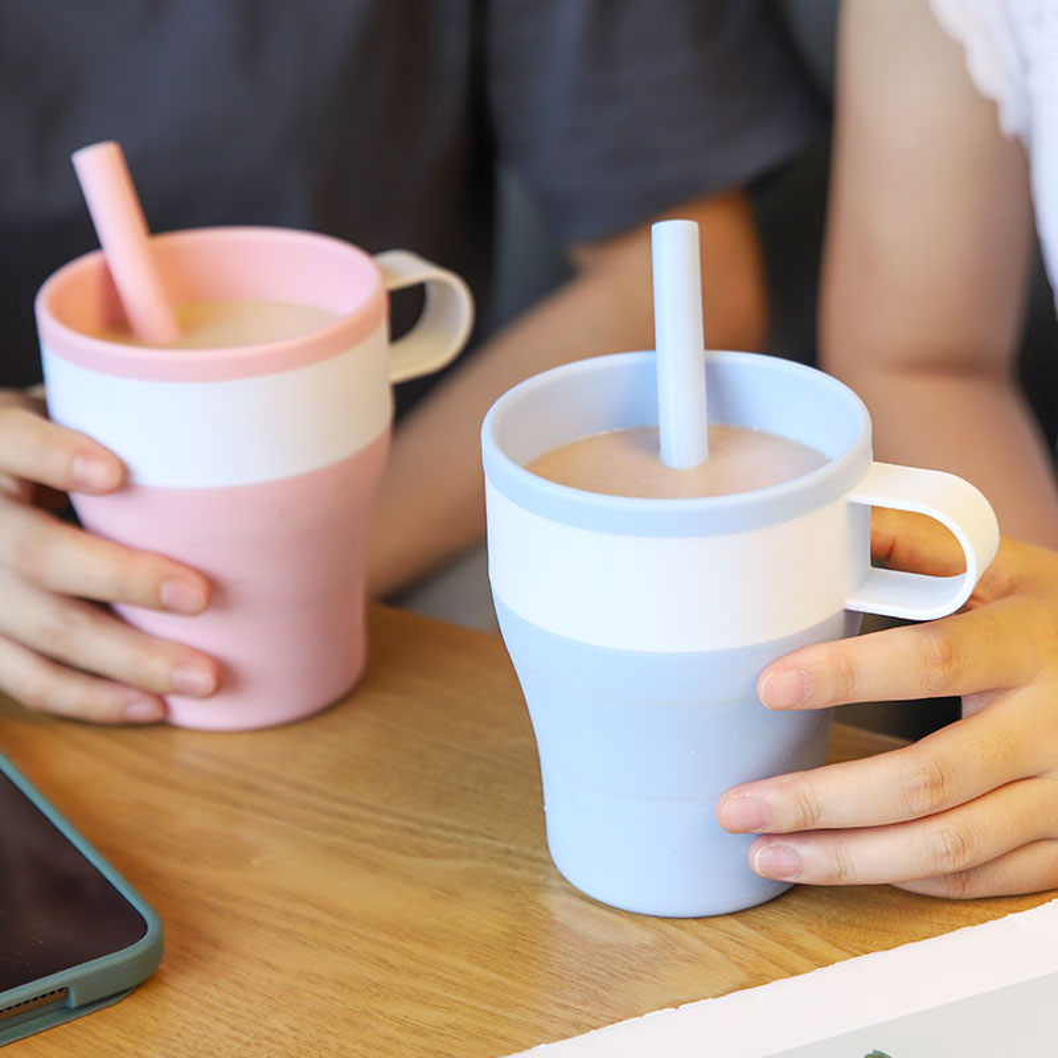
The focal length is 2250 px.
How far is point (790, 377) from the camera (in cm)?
53.3
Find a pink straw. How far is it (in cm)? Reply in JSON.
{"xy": [126, 241], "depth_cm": 61.6}
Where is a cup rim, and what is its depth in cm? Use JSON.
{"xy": [675, 508], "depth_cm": 47.8}
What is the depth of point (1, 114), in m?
0.842
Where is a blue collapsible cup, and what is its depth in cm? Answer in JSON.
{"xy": [688, 614], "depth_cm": 48.8}
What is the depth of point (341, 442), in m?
0.592
